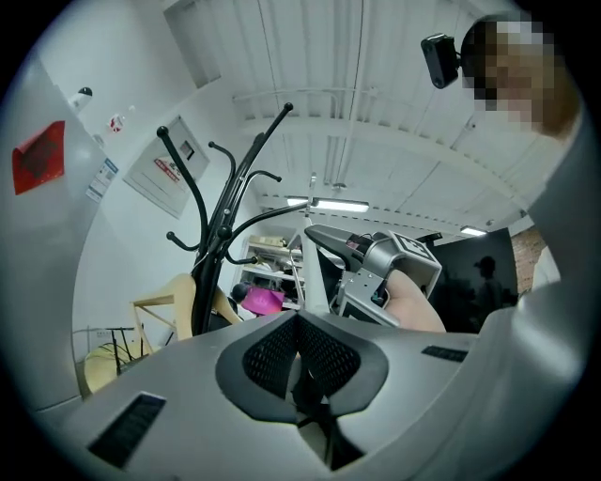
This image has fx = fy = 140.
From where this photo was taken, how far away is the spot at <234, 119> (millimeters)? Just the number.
1227
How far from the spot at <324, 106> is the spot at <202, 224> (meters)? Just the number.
1.620
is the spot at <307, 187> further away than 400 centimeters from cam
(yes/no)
No
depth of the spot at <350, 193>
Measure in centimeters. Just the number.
234.0
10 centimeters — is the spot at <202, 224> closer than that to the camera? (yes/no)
No
